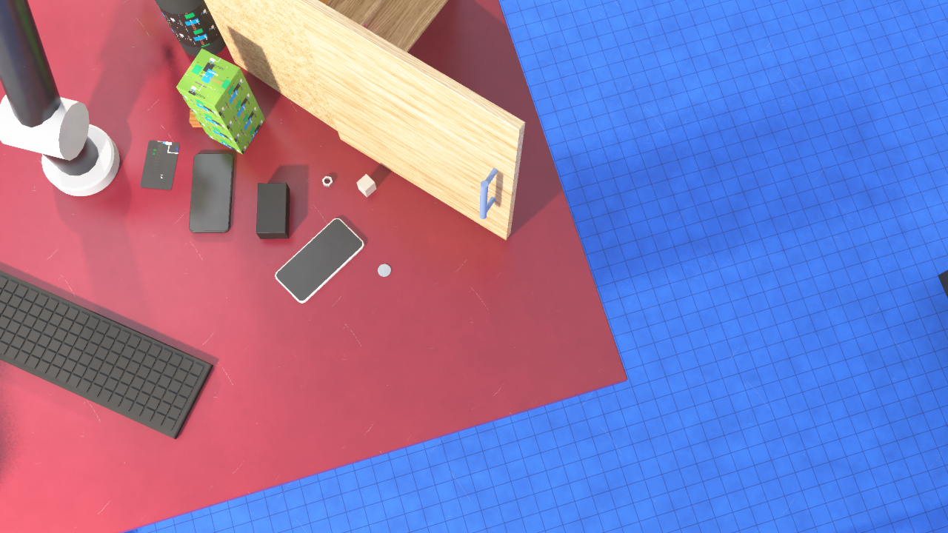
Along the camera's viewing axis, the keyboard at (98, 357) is 5 feet out.
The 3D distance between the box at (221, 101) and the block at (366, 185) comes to 1 foot.
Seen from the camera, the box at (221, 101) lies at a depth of 5 feet.
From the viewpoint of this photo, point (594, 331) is 5 feet away.
